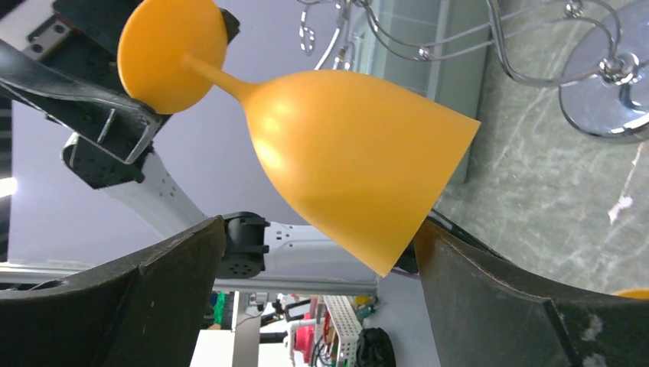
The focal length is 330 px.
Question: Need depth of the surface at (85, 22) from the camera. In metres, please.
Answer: I'd say 0.236 metres.

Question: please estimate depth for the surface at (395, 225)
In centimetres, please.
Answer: Close to 11.8 centimetres.

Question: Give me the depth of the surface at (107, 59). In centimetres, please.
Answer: Roughly 25.2 centimetres.

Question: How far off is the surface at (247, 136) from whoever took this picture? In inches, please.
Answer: Maybe 30.0 inches.

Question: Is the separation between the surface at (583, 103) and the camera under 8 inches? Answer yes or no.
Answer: No

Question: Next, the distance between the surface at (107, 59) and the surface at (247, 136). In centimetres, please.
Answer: Around 51.1 centimetres.

